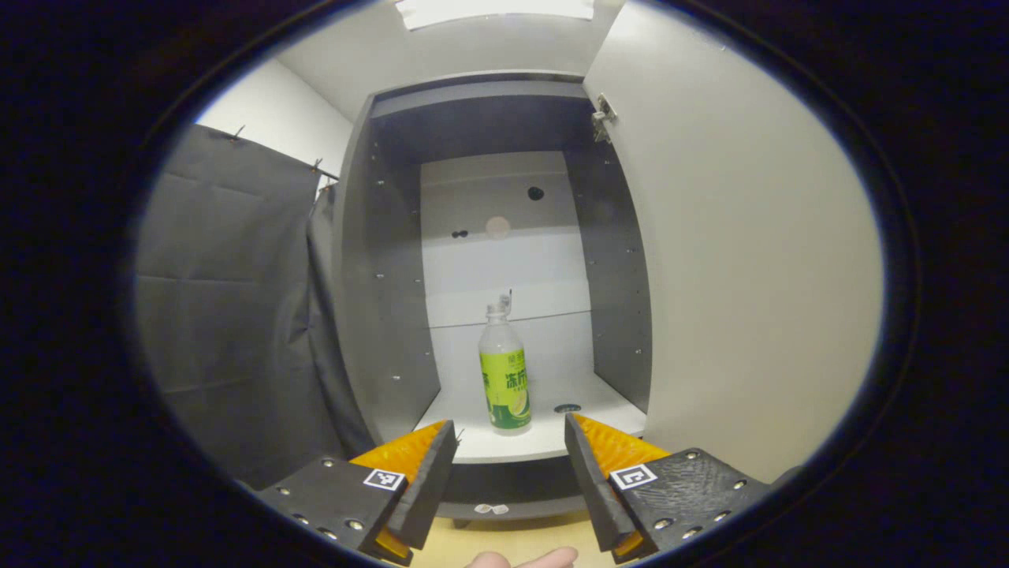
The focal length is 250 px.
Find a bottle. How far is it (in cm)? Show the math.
Pixel: (502, 353)
Edge pixels: (482, 368), (524, 362)
Size in pixels = sqrt((524 - 482)^2 + (368 - 362)^2) = 42 px
Physical size ≈ 5.9 cm
Distance = focal length * physical size / size in pixels = 250 * 5.9 / 42 = 35.1 cm
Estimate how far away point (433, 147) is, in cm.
46.5
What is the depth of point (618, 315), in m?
0.415
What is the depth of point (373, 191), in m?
0.330
